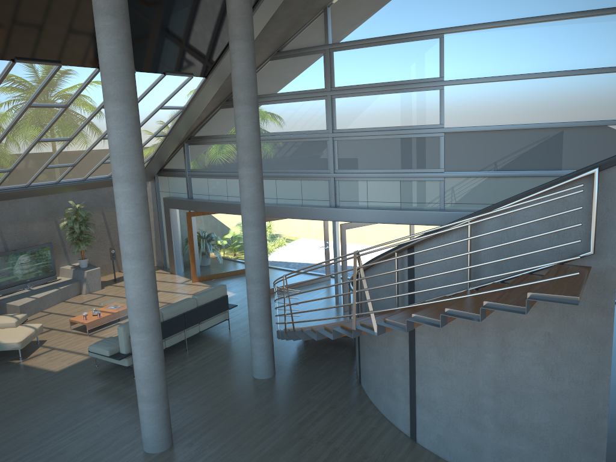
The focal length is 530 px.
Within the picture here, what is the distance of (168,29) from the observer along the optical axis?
9242mm

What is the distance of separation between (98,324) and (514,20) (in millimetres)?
10183

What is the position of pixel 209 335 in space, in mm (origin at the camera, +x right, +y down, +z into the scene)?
(-1992, 2114, 10804)

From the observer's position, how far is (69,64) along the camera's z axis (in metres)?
8.87

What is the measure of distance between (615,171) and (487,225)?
4.11 feet

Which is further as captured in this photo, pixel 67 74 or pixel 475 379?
pixel 67 74

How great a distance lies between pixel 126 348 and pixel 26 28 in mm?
5129

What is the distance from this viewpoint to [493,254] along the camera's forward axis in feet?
18.0

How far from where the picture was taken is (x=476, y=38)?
9.97 m

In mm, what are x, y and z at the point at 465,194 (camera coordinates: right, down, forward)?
(3131, -734, 10577)

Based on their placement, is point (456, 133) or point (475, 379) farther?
point (456, 133)

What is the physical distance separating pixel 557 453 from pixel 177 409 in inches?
202

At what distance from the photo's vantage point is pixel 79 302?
13.4m

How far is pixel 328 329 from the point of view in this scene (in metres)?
5.99

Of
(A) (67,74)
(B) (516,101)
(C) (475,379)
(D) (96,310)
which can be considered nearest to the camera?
(C) (475,379)

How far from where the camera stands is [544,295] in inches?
160

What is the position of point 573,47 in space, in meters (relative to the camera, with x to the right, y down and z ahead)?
(4.66, -3.21, 9.36)

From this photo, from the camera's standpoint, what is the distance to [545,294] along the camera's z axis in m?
4.07

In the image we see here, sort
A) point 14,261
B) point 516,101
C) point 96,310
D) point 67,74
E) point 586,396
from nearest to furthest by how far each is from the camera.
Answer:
1. point 586,396
2. point 67,74
3. point 516,101
4. point 96,310
5. point 14,261

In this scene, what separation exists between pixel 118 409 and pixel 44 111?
562 cm

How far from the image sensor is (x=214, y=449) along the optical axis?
6.86 m

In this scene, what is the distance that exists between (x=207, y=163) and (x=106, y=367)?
6.46 m

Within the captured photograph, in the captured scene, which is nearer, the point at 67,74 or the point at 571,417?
the point at 571,417
